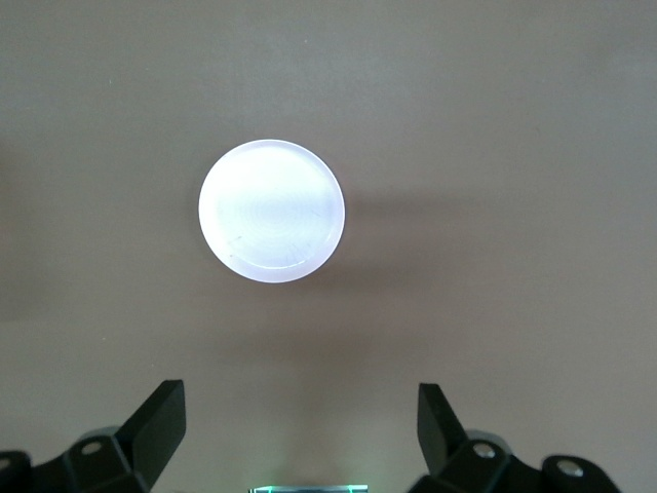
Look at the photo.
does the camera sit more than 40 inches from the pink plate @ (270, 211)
no
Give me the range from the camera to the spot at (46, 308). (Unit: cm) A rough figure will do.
55 centimetres
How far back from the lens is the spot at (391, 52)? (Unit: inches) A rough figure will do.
19 inches
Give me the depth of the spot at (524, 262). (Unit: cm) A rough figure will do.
55 centimetres
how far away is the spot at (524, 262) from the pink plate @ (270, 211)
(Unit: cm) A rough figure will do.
35 centimetres
